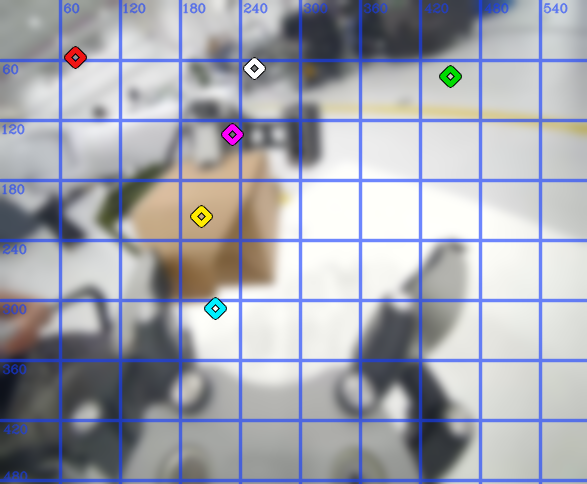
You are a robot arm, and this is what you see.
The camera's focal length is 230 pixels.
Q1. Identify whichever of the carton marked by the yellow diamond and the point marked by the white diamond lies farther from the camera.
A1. The point marked by the white diamond.

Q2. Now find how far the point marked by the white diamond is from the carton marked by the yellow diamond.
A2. 478.7 centimeters.

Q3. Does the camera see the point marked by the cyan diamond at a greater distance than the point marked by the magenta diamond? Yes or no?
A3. Yes.

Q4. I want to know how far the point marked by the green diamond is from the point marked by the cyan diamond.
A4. 271.0 centimeters.

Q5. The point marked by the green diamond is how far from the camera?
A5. 190.9 centimeters.

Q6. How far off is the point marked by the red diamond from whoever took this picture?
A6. 375.1 centimeters.

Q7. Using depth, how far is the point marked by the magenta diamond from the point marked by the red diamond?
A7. 666.5 centimeters.

